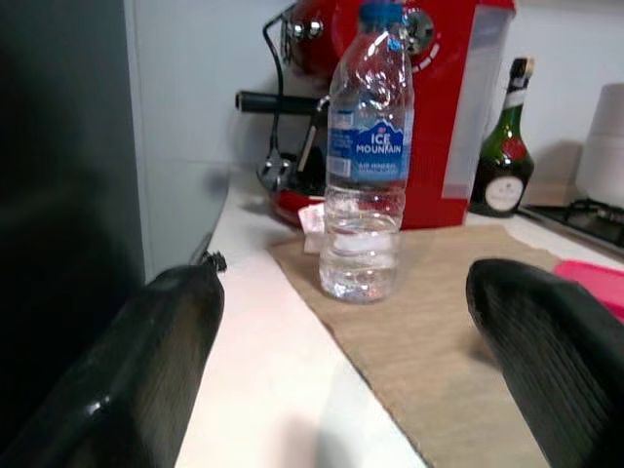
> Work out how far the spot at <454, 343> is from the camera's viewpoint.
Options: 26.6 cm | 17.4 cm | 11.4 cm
26.6 cm
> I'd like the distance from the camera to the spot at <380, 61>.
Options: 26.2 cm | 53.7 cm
26.2 cm
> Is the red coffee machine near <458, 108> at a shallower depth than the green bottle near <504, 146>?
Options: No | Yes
Yes
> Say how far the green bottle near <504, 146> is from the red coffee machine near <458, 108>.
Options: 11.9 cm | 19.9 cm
19.9 cm
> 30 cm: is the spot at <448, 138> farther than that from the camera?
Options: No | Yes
Yes
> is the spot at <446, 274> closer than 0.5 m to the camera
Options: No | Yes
Yes
